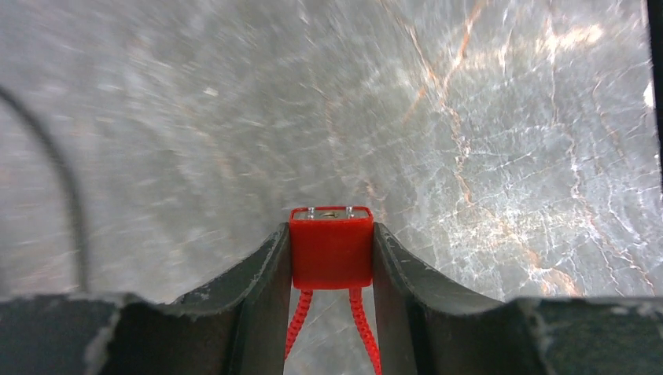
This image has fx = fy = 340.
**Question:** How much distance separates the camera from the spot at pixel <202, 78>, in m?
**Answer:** about 0.199m

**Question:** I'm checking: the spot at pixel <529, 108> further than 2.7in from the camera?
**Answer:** yes

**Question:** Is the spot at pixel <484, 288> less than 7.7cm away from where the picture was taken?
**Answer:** no

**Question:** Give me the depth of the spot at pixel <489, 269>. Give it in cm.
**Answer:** about 18.3cm

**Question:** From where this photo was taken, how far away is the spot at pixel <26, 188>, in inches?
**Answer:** about 9.1in

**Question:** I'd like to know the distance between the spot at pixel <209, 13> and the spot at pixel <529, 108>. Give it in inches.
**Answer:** about 7.1in

